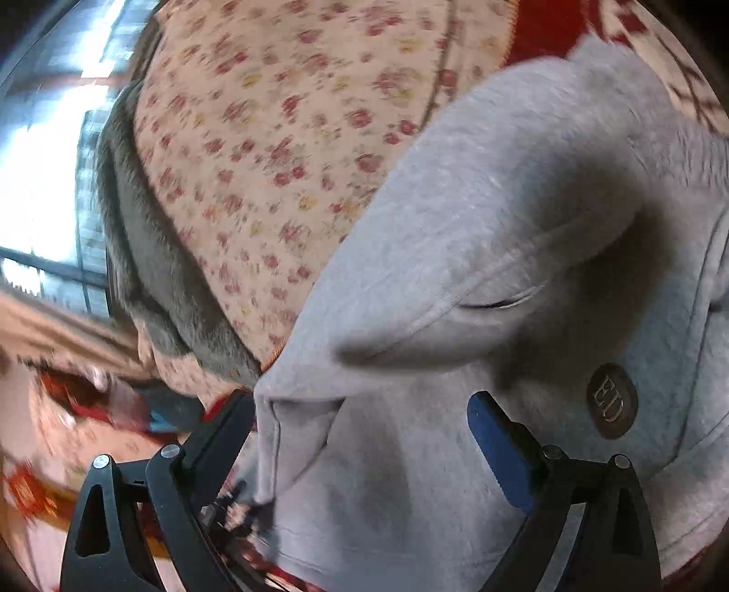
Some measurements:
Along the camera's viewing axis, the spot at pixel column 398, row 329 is 0.126 m out.
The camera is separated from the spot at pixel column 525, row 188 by 0.083 m.
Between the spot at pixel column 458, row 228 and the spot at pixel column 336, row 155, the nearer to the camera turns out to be the spot at pixel column 458, row 228.
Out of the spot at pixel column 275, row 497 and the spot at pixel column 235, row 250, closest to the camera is the spot at pixel column 275, row 497.
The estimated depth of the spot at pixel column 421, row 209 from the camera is 0.128 m.
